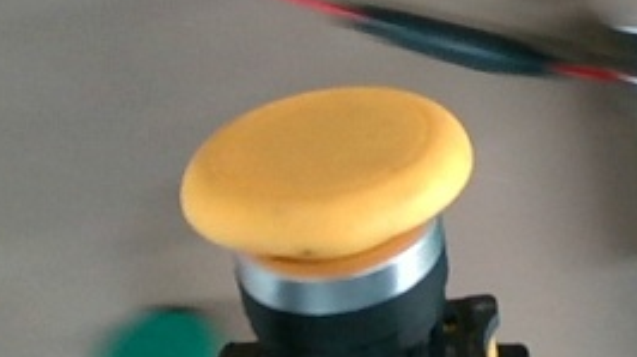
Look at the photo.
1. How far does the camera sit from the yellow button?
~4.7 in
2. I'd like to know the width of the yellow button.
~1.5 in
